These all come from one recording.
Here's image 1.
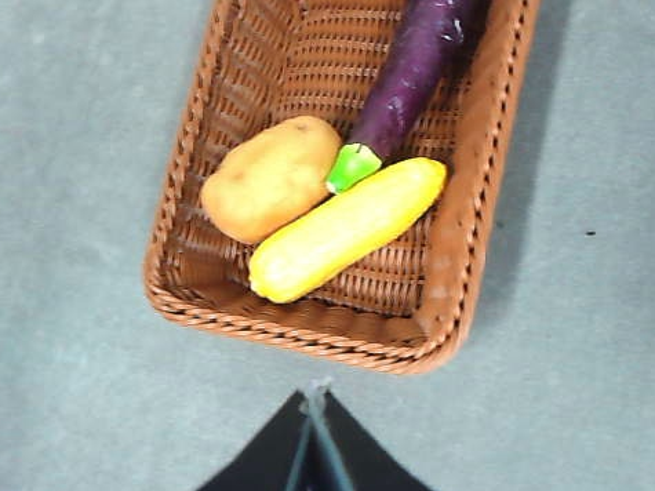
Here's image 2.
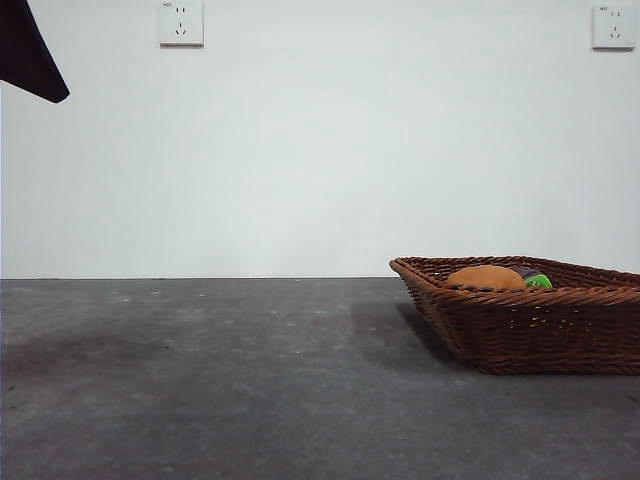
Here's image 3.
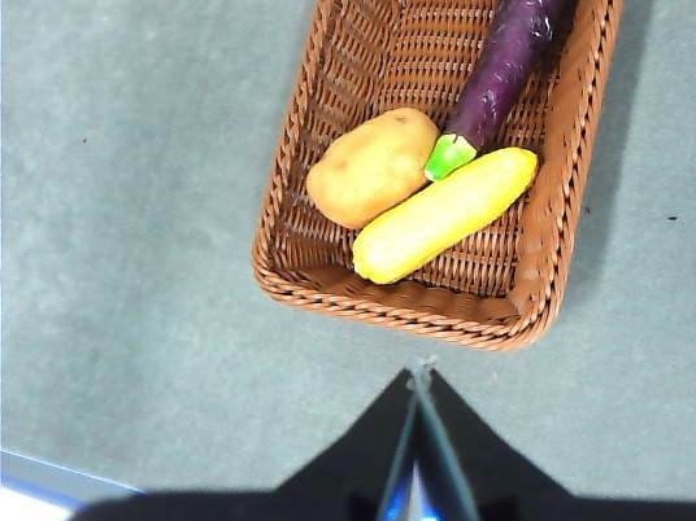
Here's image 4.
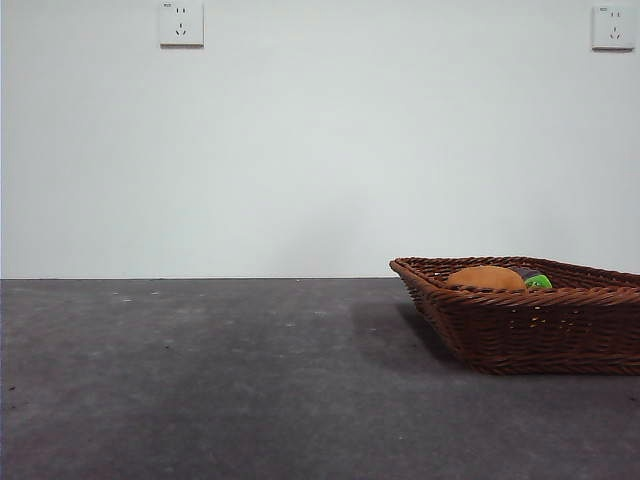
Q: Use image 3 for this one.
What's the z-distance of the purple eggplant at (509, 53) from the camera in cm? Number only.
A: 36.2
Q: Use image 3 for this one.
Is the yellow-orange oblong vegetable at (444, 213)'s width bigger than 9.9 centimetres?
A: No.
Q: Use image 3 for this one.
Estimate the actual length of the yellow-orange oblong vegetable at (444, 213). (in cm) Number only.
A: 13.3
